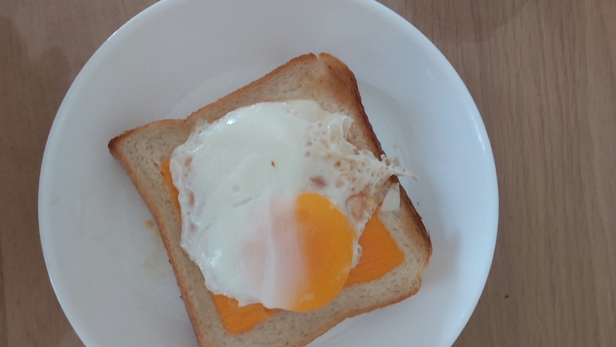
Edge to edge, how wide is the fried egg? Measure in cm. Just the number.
10.2
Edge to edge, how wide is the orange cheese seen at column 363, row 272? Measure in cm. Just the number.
9.5
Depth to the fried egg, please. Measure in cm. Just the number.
20.1
